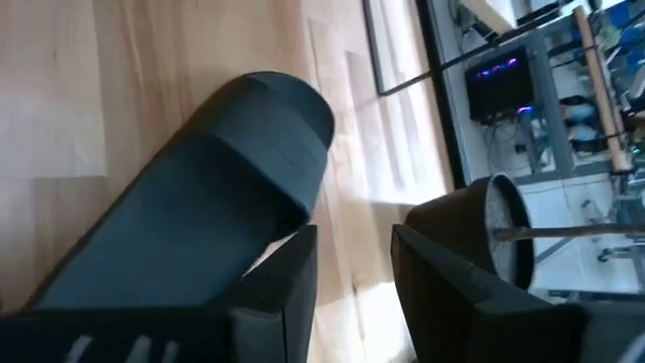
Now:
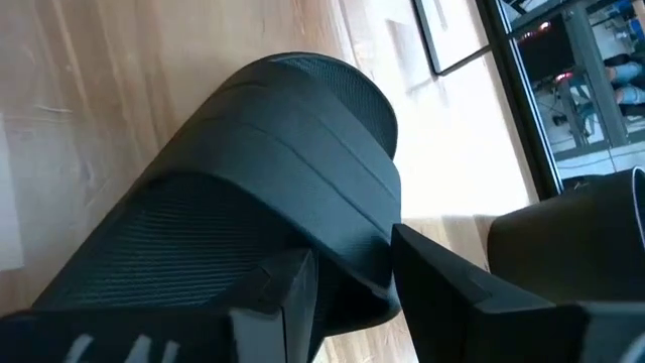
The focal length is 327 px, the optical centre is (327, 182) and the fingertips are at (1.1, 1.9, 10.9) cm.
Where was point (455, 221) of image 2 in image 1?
[380, 205]
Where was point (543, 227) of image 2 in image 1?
[437, 214]
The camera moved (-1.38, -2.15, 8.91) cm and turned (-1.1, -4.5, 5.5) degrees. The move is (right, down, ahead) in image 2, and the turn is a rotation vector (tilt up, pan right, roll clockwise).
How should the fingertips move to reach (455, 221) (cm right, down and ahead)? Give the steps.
Match in image 1: (380, 205)
Lens distortion: small
Without the rotation = (380, 205) rotated by (1.1, 4.5, -5.5) degrees = (408, 193)
Shift in x = 408 - 455 = -47 px
Pixels from centre = 408 - 327 = 81 px
Depth = (focal length * move right - pixels from centre * move ahead) / shift = (327 * (-1.38) - 81 * 8.91) / (-47) = (-451.26 - 721.71) / (-47) = -1172.97 / (-47) = 25.0 cm
Right of the camera = (x - centre x) * depth / focal length = (455 - 327) * 25.0 / 327 = 9.8 cm
Down from the camera = (y - centre y) * depth / focal length = (221 - 182) * 25.0 / 327 = 3.0 cm
Offset = (right, down, depth) - fingertips = (9.8, 3.0, 25.0) - (1.1, 1.9, 10.9) = (8.7, 1.1, 14.1) cm
Between the fingers? no
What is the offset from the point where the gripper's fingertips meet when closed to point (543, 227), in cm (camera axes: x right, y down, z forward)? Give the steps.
Match in image 1: (437, 214)
Lens distortion: small
Without the rotation = (437, 214) rotated by (1.1, 4.5, -5.5) degrees = (469, 196)
Shift in x = 469 - 543 = -74 px
Pixels from centre = 469 - 327 = 142 px
Depth = (focal length * move right - pixels from centre * move ahead) / shift = (327 * (-1.38) - 142 * 8.91) / (-74) = (-451.26 - 1265.22) / (-74) = -1716.48 / (-74) = 23.2 cm
Right of the camera: about 15.5 cm
Down from the camera: about 3.2 cm
Offset = (right, down, depth) - fingertips = (15.5, 3.2, 23.2) - (1.1, 1.9, 10.9) = (14.4, 1.3, 12.3) cm
Between the fingers? no
